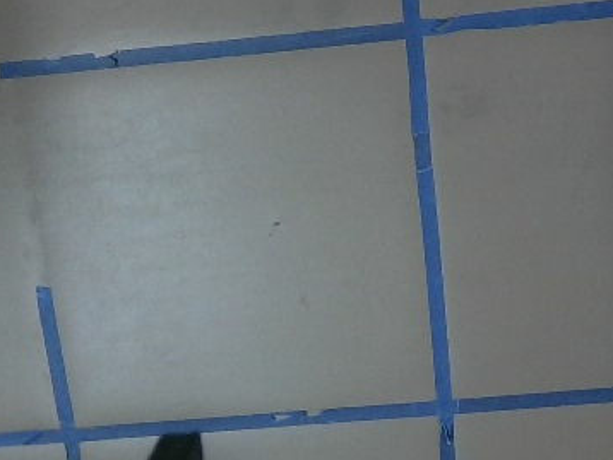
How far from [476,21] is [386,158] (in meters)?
0.098

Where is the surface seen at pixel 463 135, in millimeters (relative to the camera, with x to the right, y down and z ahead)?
(94, -56, 465)

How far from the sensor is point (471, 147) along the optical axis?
1.530 feet

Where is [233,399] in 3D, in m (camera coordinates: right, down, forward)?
(-0.046, 0.108, 0.529)

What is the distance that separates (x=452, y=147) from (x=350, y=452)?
211 millimetres

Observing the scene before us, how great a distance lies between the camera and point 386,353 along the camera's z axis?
508mm

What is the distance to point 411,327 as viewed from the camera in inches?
19.74

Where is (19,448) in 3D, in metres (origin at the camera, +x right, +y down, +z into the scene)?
(-0.187, 0.143, 0.559)

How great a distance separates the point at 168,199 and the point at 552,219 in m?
0.235

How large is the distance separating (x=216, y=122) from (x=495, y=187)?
17.3 cm

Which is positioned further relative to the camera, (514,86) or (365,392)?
(365,392)

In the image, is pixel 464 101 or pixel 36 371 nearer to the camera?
pixel 464 101

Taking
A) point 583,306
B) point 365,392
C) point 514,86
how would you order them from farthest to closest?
point 365,392, point 583,306, point 514,86

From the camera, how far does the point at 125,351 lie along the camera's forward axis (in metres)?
0.530

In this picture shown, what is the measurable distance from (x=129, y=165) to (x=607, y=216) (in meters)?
0.293

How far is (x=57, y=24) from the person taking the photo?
1.568 feet

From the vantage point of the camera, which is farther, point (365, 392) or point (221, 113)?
point (365, 392)

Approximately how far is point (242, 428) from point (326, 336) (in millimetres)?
85

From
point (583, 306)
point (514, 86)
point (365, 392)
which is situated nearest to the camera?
point (514, 86)

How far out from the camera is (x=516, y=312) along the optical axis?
1.608 feet

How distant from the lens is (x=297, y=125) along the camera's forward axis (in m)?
0.476

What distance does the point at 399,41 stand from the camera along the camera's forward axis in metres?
0.455

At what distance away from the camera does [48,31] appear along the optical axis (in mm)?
480
